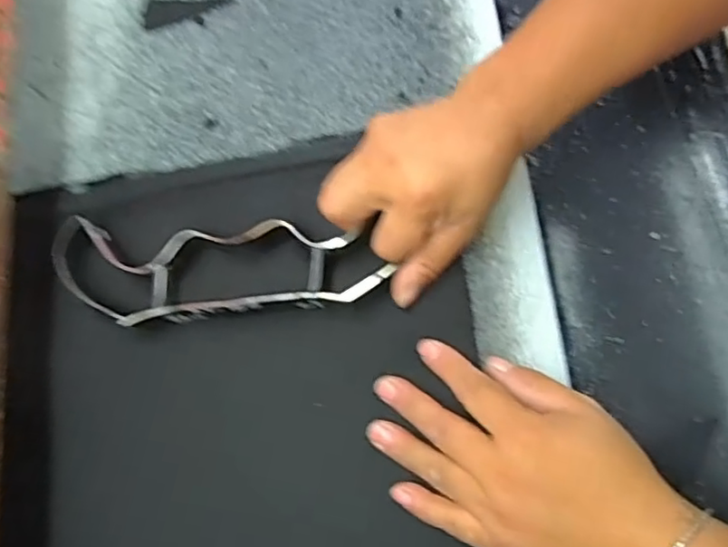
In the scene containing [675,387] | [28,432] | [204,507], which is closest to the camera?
[675,387]

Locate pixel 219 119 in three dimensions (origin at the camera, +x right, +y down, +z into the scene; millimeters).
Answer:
(-106, -113, 466)

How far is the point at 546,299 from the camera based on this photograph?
0.387 m

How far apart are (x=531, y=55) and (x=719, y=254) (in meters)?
0.173

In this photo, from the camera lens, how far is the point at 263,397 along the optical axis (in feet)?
1.704

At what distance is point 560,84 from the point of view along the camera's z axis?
14.04 inches

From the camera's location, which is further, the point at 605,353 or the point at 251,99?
the point at 251,99

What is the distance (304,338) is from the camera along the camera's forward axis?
40.6cm

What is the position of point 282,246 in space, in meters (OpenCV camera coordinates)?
(-0.054, -0.018, 0.420)

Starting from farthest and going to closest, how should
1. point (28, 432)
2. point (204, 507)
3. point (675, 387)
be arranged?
point (204, 507), point (28, 432), point (675, 387)

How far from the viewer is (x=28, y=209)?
1.513 ft

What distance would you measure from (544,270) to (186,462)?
30.2cm

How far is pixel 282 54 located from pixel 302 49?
16 millimetres

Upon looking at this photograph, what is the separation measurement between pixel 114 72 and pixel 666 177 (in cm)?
41.2

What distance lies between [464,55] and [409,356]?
0.218m

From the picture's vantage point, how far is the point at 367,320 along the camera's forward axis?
0.395 m

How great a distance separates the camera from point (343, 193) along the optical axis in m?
0.361

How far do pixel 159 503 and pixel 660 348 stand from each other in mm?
367

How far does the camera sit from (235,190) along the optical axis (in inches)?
16.90

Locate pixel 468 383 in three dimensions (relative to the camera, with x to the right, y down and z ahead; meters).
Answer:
(0.058, 0.061, 0.353)

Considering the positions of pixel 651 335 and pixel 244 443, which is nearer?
pixel 651 335

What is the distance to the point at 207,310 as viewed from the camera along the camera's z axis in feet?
1.305

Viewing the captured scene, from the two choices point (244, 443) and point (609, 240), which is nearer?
point (609, 240)
